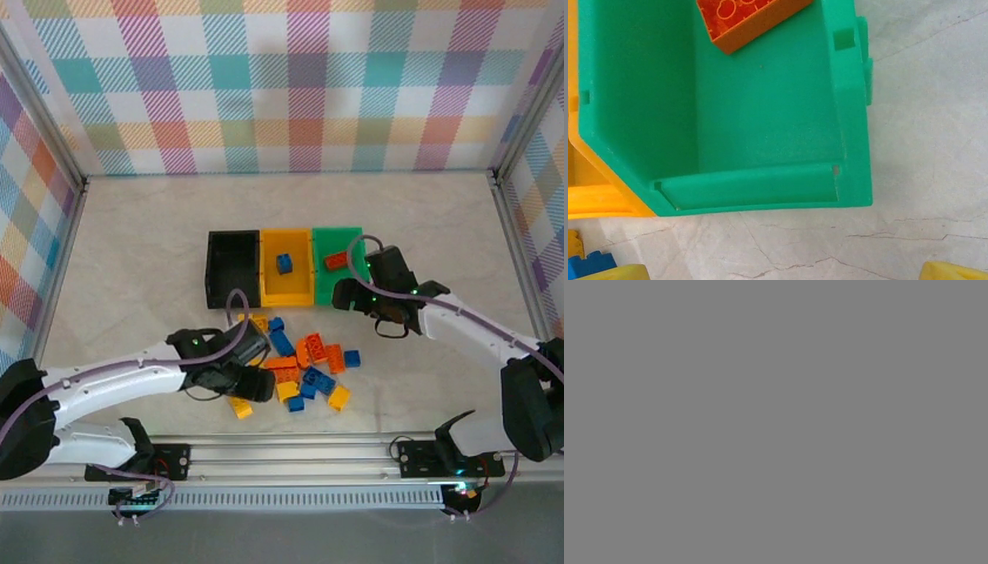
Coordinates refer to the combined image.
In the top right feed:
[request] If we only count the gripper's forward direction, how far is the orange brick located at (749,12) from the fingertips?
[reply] around 0.126 m
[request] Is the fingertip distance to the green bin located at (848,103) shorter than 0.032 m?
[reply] nope
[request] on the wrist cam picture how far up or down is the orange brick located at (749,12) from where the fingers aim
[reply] 0.082 m up
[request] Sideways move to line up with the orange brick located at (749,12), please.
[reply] 0.019 m left
